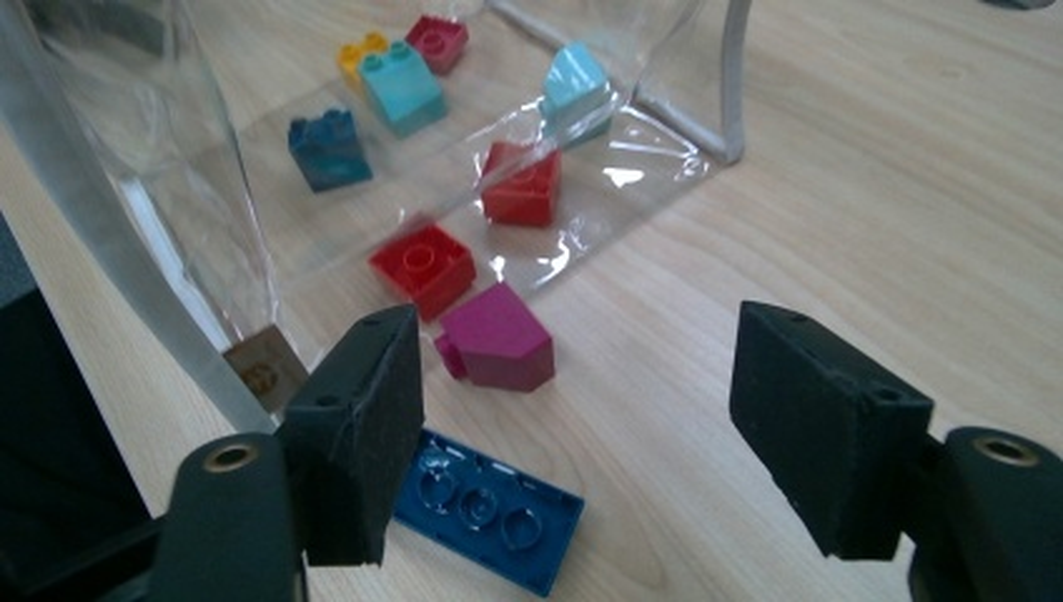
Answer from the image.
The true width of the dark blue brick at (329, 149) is 31 millimetres.
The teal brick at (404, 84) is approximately 35 millimetres in width.
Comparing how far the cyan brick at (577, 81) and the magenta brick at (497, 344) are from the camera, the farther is the cyan brick.
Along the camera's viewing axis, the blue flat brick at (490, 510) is 177 millimetres out.
